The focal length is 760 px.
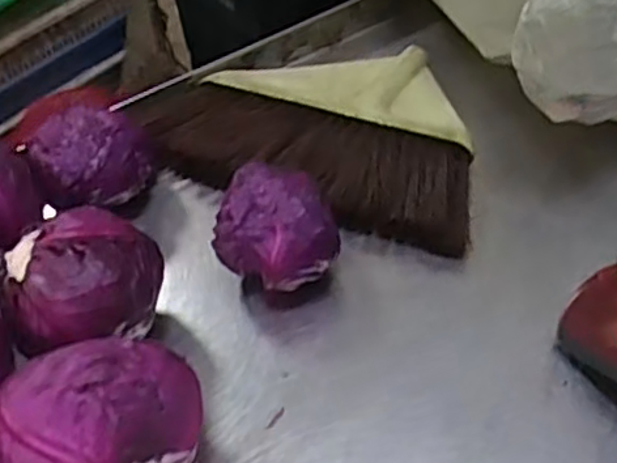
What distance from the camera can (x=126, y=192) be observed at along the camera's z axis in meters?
0.65

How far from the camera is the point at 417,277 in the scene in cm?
60.2

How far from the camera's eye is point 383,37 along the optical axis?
0.81 metres

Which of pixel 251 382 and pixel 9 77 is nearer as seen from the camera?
pixel 251 382

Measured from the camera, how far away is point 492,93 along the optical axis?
0.74 m

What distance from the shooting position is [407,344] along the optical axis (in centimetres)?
55.7

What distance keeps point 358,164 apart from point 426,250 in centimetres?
9.3

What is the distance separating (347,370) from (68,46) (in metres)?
1.21

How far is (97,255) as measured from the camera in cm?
51.1

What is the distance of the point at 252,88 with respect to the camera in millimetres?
709

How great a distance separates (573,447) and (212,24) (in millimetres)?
961

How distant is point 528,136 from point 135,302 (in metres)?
0.39

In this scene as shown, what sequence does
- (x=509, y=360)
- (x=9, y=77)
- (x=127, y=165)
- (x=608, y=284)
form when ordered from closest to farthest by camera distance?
(x=608, y=284)
(x=509, y=360)
(x=127, y=165)
(x=9, y=77)

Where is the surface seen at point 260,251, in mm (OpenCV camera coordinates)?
(-35, 15, 554)

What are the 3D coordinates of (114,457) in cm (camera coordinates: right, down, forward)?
(-10.6, 12.3, 41.6)

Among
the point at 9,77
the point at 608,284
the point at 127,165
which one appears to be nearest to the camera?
the point at 608,284

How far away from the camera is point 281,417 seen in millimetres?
528

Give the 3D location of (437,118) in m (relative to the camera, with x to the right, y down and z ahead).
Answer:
(0.112, -0.099, 0.666)

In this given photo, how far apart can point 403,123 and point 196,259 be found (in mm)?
211

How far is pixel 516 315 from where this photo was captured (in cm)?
56.5

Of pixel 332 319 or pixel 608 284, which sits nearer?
pixel 608 284

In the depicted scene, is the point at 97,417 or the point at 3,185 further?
the point at 3,185

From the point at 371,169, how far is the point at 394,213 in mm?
51
